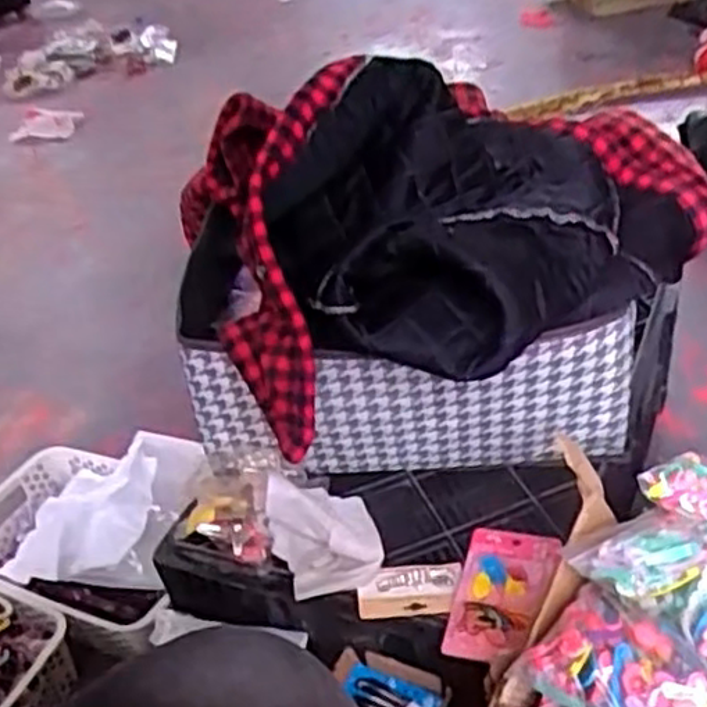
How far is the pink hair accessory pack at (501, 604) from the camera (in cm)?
76.4
